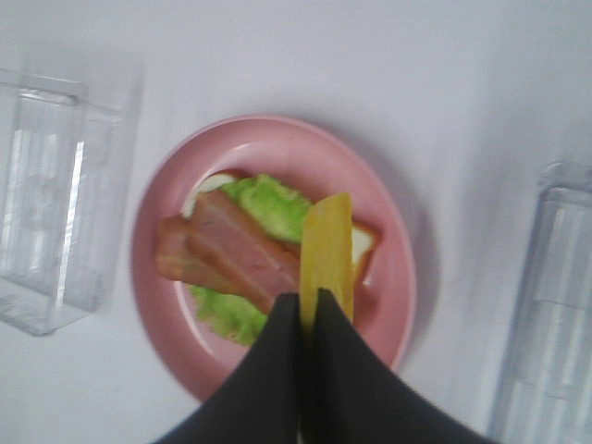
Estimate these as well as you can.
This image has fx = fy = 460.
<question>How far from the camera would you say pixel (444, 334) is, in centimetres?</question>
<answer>approximately 28.8 cm</answer>
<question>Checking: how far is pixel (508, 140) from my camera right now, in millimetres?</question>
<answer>approximately 276 mm</answer>
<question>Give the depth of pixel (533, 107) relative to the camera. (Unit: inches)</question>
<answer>approximately 10.7 in</answer>
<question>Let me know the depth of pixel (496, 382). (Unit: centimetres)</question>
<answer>approximately 27.8 cm</answer>
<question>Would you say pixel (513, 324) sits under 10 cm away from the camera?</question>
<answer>no</answer>
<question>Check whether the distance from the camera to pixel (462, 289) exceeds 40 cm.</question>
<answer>no</answer>
